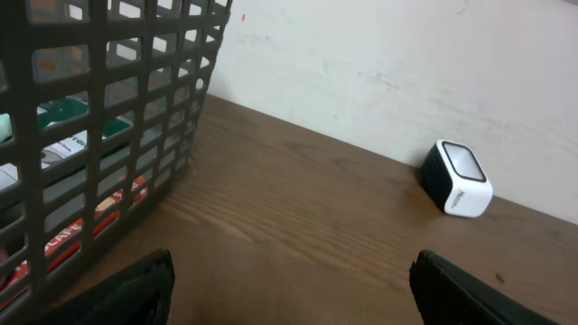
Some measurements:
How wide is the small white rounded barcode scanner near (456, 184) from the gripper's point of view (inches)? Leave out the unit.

5.4

